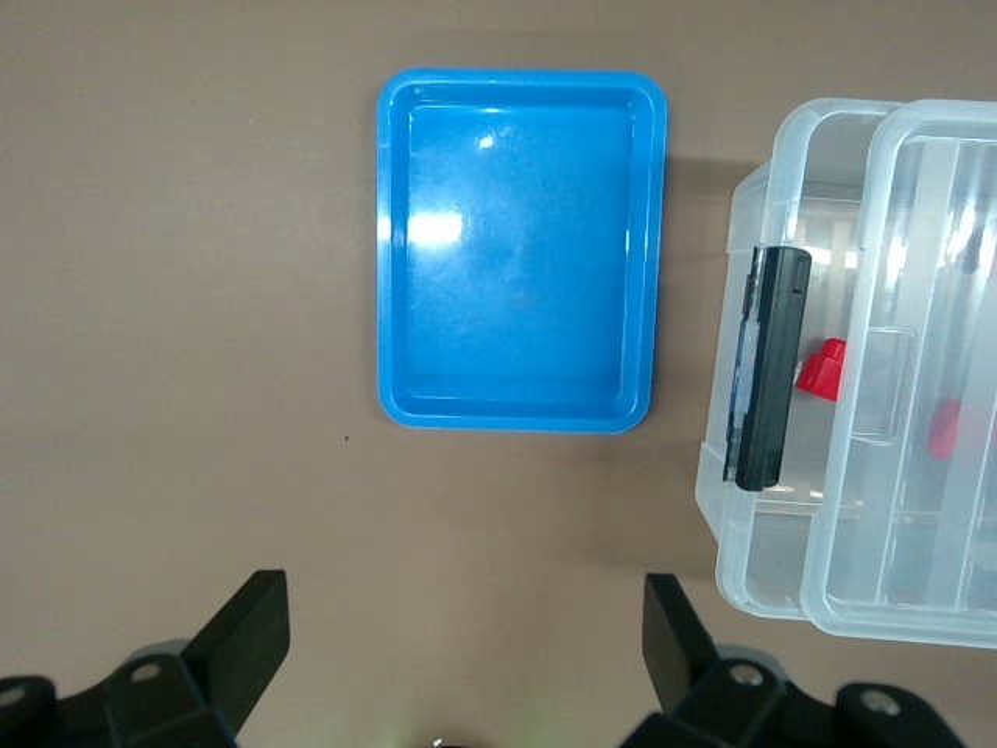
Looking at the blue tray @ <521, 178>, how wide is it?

10.5 inches

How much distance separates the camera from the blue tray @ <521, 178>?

22.9 inches

